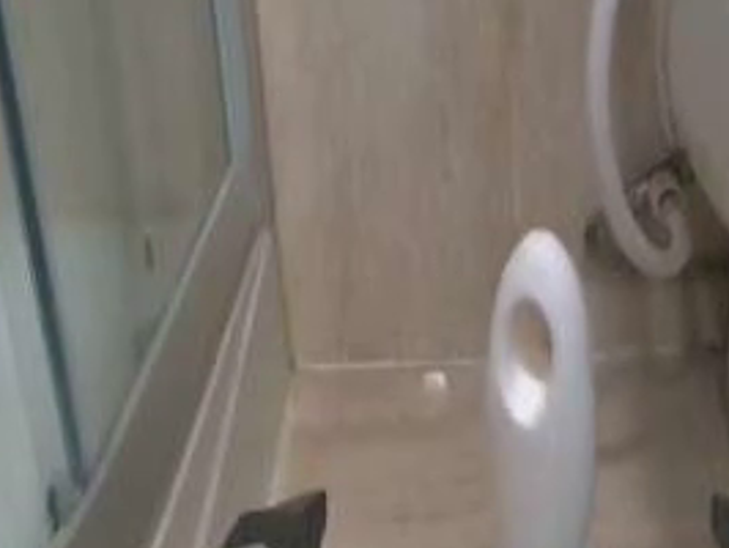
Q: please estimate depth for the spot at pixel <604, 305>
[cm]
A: 85.8
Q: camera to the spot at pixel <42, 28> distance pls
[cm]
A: 47.7
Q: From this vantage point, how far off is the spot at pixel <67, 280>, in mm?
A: 477
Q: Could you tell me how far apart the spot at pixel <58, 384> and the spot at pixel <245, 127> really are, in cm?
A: 36.7
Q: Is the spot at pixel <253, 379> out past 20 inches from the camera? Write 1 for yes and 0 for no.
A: 1
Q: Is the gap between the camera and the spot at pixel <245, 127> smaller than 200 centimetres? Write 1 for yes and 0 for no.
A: 1
